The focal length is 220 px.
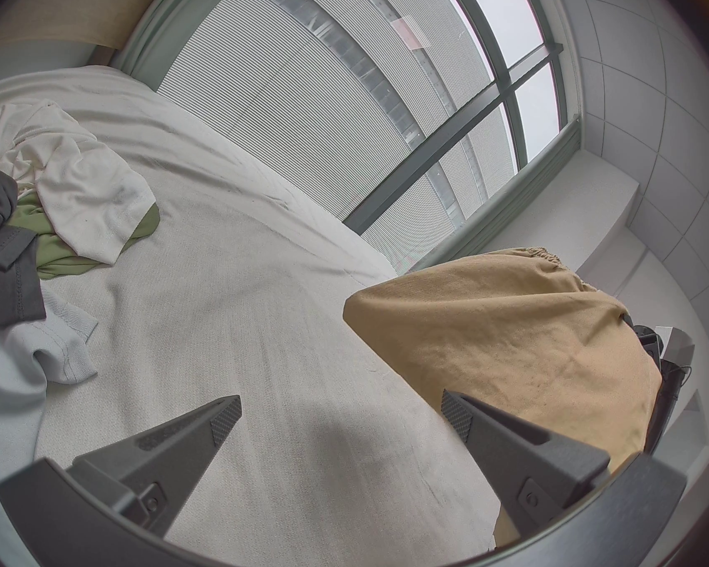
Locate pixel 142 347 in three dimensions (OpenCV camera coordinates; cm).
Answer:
(-16.9, 5.1, 12.1)

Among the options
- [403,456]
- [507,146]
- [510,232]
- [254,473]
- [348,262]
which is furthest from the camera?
[510,232]

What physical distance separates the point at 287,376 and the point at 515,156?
7.740 ft

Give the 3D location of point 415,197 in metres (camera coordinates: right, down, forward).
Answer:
(0.421, -0.591, 1.413)

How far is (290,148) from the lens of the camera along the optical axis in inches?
39.37

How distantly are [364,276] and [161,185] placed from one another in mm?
634

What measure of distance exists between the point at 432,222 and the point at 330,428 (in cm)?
167.0

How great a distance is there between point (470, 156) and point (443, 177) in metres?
0.29

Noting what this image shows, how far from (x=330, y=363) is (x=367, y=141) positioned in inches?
50.21

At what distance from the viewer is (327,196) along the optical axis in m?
1.29

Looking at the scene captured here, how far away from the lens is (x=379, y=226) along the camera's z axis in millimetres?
1474

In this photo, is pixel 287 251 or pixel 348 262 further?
pixel 348 262

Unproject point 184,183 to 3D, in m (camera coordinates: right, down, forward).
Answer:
(-0.294, -0.178, 0.291)

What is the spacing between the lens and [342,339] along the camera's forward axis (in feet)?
1.21

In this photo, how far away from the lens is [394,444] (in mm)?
271

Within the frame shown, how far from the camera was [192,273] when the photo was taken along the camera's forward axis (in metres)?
0.21

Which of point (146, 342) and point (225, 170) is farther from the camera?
point (225, 170)

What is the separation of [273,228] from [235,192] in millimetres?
123

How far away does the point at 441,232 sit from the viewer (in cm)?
173.0

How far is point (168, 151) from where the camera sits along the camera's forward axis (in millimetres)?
304

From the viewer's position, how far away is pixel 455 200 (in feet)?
5.14

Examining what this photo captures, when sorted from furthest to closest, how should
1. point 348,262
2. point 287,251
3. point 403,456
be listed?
point 348,262 > point 287,251 > point 403,456

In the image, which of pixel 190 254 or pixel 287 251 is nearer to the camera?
pixel 190 254
